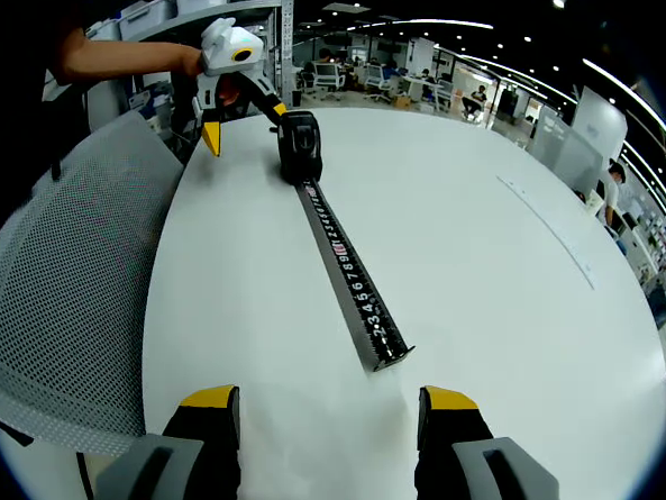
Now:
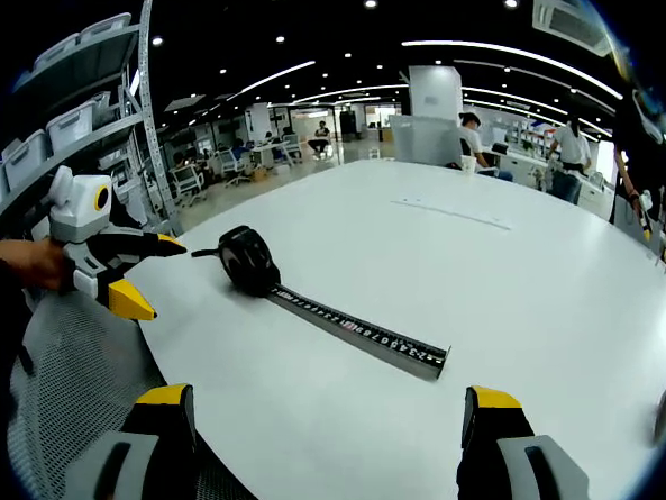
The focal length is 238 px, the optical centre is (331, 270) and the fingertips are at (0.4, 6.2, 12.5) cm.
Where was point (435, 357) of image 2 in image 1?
[389, 346]
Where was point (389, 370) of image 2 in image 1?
[338, 321]
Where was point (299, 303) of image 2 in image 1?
[315, 204]
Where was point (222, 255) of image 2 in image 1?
[279, 132]
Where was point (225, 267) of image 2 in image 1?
[278, 145]
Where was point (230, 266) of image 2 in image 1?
[280, 144]
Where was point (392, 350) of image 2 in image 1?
[355, 301]
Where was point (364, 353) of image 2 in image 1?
[331, 287]
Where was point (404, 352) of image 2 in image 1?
[365, 313]
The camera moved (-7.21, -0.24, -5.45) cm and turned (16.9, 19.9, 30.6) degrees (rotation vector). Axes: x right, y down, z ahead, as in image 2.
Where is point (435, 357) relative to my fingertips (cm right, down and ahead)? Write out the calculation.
Match in image 1: (389, 346)
Lens distortion: too large to triangulate
Depth ~ 18.9 cm
Right of the camera ~ 9.4 cm
Down from the camera ~ 7.8 cm
Offset = (right, down, depth) - fingertips = (9.4, 7.8, 18.9) - (0.4, 6.2, 12.5) = (9.0, 1.6, 6.4) cm
Between the fingers? no
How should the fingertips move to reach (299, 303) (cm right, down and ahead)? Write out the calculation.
Match in image 1: (315, 204)
Lens distortion: small
With the camera's turn undone = (315, 204) rotated by (-16.9, -19.9, -30.6) degrees = (216, 312)
Parallax in x = 216 - 299 = -83 px
Pixels from centre = 216 - 331 = -115 px
Depth = (focal length * move right - pixels from centre * move ahead) / parallax = (238 * (-7.21) - (-115) * (-5.45)) / (-83) = (-1715.98 - 626.75) / (-83) = -2342.73 / (-83) = 28.2 cm
Right of the camera = (x - centre x) * depth / focal length = (299 - 331) * 28.2 / 238 = -3.8 cm
Down from the camera = (y - centre y) * depth / focal length = (303 - 270) * 28.2 / 238 = 3.9 cm
Offset = (right, down, depth) - fingertips = (-3.8, 3.9, 28.2) - (0.4, 6.2, 12.5) = (-4.2, -2.3, 15.7) cm
Between the fingers? no
